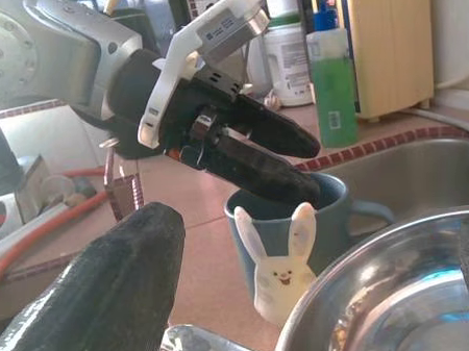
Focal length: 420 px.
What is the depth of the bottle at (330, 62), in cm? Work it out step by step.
Physical size ≈ 19.9 cm
Opposite edges: (323, 11), (343, 146)
Size in the image = sqrt((343 - 323)^2 + (146 - 11)^2) = 136 px
Depth = focal length * physical size / size in the image = 420 * 19.9 / 136 = 61.5 cm
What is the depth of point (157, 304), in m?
0.081
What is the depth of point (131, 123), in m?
0.267
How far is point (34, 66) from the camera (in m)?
0.245
